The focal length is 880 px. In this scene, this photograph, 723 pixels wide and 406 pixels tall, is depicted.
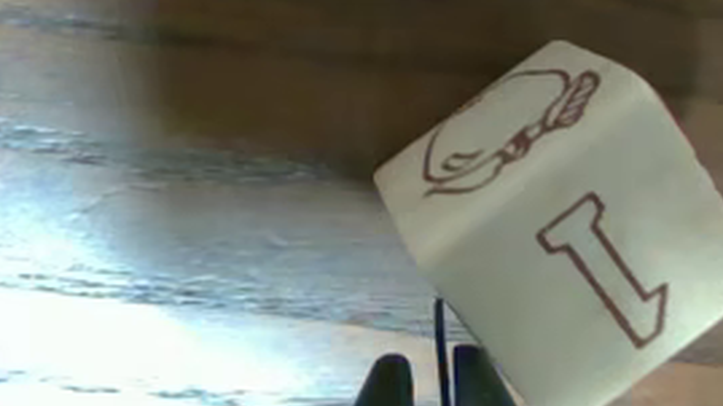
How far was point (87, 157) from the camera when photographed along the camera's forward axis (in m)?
0.112

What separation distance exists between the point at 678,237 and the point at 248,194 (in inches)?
2.15

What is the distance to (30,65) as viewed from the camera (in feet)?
0.352

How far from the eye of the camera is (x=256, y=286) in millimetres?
121

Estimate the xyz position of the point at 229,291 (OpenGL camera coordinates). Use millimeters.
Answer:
(-17, -12, -120)

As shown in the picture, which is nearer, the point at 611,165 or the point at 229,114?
the point at 611,165

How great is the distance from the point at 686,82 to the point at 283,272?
0.062m

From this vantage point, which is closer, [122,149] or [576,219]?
[576,219]

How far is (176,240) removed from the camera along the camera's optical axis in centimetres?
11.7

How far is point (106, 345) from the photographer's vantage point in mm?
121

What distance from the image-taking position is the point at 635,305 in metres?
0.091

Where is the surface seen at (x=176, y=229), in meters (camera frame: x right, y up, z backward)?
(-0.024, -0.003, -0.117)

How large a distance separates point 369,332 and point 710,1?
0.066m

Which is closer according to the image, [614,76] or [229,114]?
[614,76]

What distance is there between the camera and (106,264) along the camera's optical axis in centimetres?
11.7

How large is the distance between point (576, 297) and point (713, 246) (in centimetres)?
1.6

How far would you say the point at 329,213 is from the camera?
0.389ft

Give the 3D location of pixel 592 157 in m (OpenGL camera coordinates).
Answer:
(0.024, 0.005, -0.089)

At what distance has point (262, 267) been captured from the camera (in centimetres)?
12.0
